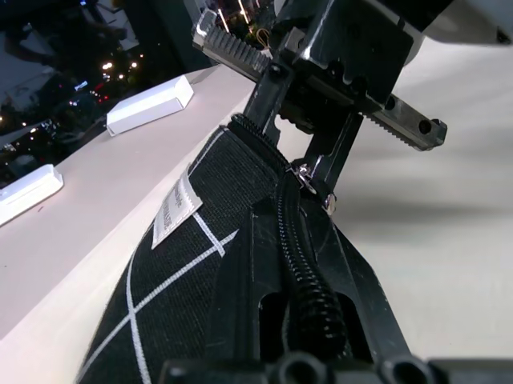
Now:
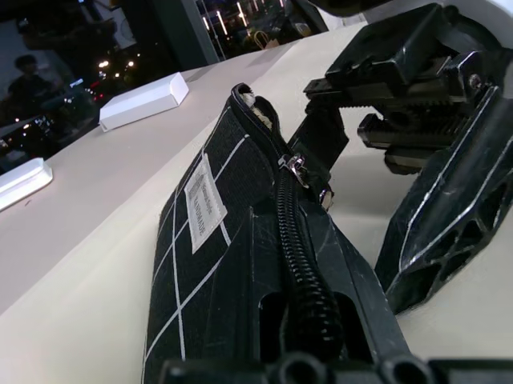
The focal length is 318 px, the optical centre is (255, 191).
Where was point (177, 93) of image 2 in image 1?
[182, 96]
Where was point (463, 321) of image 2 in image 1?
[459, 320]
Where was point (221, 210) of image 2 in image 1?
hidden
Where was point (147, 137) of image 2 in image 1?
[154, 141]
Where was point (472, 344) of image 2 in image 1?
[467, 342]
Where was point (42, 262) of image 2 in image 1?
[59, 268]
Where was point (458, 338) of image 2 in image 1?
[454, 336]
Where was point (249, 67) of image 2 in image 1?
hidden
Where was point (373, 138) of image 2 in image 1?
moved
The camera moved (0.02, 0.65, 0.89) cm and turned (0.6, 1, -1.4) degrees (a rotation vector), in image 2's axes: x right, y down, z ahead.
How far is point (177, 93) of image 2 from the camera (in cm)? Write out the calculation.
Same point in image 1: (182, 96)
Lens distortion: small
With the camera's turn undone = (182, 96) rotated by (-0.6, -1, 1.4) degrees = (179, 97)
Disparity in y = 97 - 93 = 4 px, too small to triangulate
Depth by eye: about 59.1 cm
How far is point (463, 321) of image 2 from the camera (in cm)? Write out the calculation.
Same point in image 1: (459, 320)
Lens distortion: too large to triangulate
Depth by eye: about 12.0 cm
